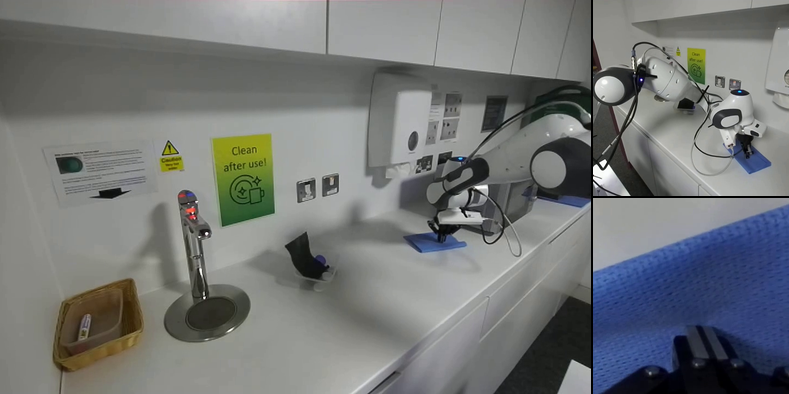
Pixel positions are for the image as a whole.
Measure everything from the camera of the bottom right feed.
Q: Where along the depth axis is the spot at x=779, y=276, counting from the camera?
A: Around 15.8cm.
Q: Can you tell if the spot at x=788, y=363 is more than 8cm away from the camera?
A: Yes.
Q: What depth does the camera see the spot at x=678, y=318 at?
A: Around 16.5cm.
